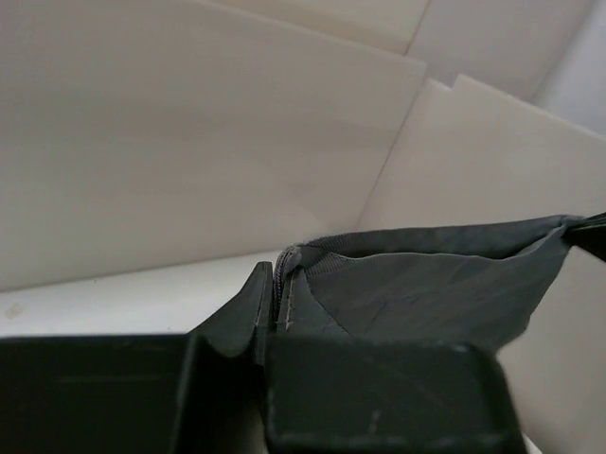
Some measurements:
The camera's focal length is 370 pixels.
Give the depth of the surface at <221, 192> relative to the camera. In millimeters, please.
800

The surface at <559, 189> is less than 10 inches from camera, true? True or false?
False.

